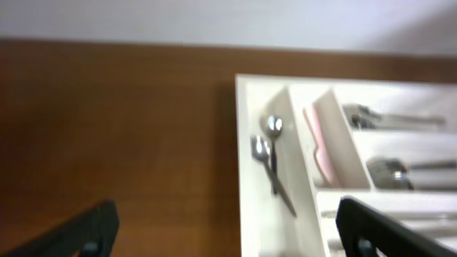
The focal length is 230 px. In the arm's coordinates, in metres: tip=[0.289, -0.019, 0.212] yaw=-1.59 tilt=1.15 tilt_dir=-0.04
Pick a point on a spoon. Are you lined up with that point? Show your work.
Spoon: pixel (259, 147)
Going straight down, the gripper lands: below the picture
Error right in the picture: about 0.059 m
Error up in the picture: about 0.174 m
Picture right, in the arm's axes = (cos(yaw), sin(yaw)) = (cos(-1.59), sin(-1.59)) = (-0.019, -1.000)
Picture up, in the arm's axes = (-sin(yaw), cos(yaw)) = (1.000, -0.019)
Move = error right * picture right + error up * picture up = 0.059 * (-0.019, -1.000) + 0.174 * (1.000, -0.019) = (0.173, -0.062) m
Target = tip + move = (0.289, -0.019) + (0.173, -0.062) = (0.462, -0.081) m
Length of the move = sqrt(0.173^2 + (-0.062)^2) = 0.184 m
Lined up (within 0.02 m)? 0.184 >= 0.02, so no
